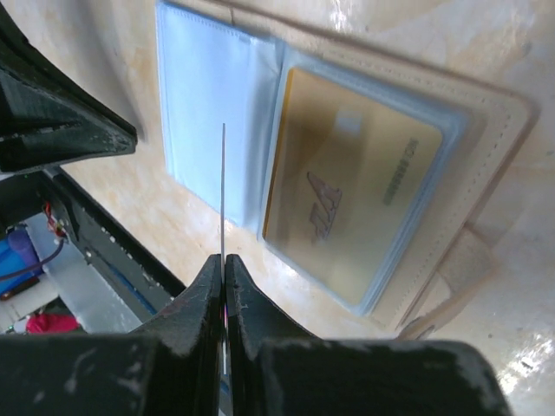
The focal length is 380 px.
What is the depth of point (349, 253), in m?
0.151
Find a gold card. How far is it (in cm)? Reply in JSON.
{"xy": [355, 149], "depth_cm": 12.7}
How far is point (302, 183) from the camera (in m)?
0.150
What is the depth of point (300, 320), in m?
0.210
